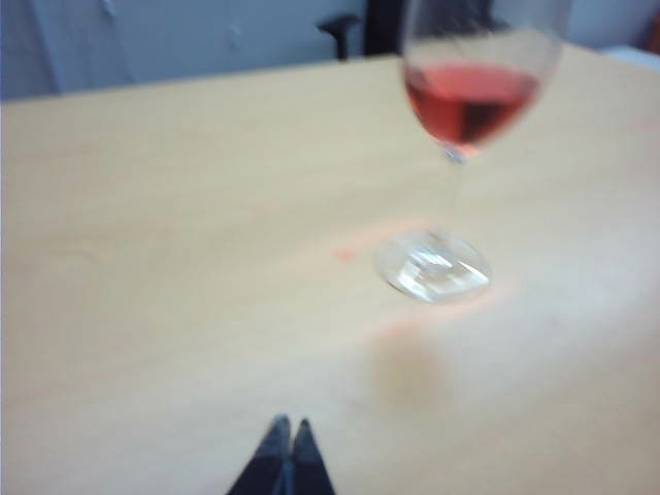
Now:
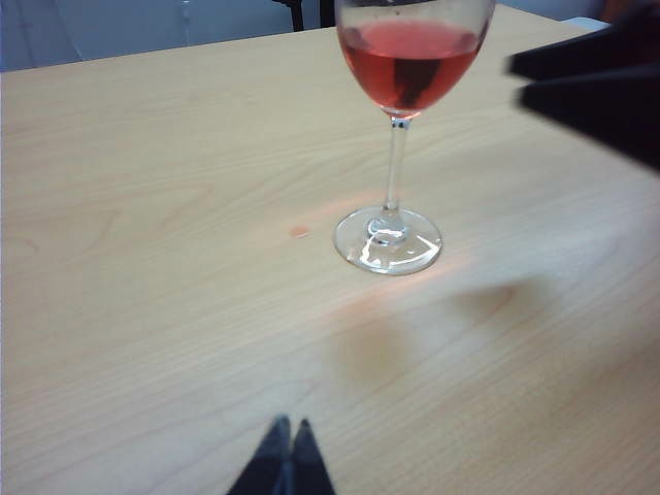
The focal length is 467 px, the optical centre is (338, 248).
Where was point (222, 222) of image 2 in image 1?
[268, 243]
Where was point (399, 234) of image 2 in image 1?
[446, 263]
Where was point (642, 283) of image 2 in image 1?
out of view
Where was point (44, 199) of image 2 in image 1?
[102, 215]
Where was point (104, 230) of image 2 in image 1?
[157, 247]
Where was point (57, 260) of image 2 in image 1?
[112, 274]
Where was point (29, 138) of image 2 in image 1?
[89, 157]
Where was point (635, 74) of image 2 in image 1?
out of view
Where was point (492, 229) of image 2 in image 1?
[540, 259]
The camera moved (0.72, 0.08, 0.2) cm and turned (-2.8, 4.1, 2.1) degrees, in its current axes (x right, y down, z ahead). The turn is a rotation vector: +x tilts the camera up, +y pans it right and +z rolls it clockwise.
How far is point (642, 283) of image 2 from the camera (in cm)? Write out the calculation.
Same point in image 1: out of view, so can't triangulate
Depth by eye ≈ 29.6 cm
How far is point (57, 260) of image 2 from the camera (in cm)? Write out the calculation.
Same point in image 1: (112, 274)
Lens distortion: small
Without the rotation = (112, 274) rotated by (2.8, -4.1, -2.1) degrees = (70, 261)
Parallax in x = 70 - 57 = 13 px
Pixels from centre = 70 - 338 = -268 px
Depth = (focal length · move right - pixels from centre · move ahead) / parallax = (467 · 0.72 - (-268) · 0.2) / 13 = (336.24 - (-53.6)) / 13 = 389.84 / 13 = 30.0 cm
